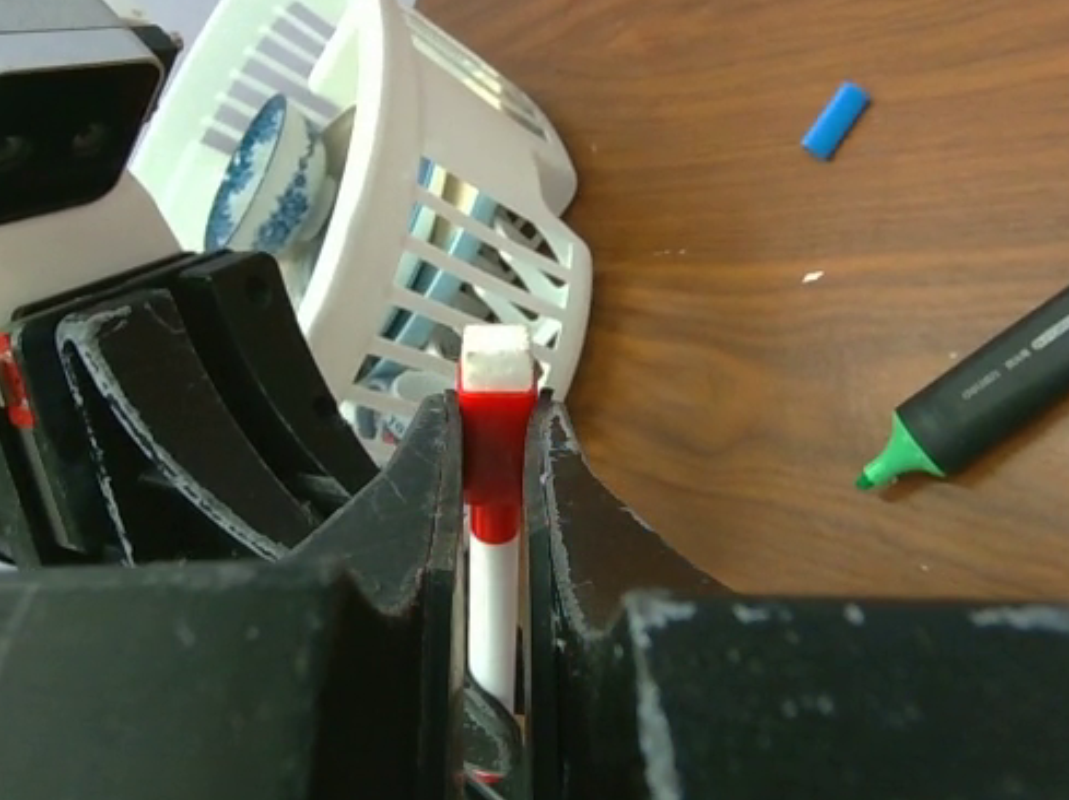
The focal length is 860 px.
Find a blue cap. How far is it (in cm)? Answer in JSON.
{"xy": [836, 119], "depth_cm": 34.7}
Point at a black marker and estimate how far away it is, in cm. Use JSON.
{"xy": [1021, 359], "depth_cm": 25.8}
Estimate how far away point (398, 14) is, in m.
0.39
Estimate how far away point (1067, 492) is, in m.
0.25
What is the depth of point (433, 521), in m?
0.09
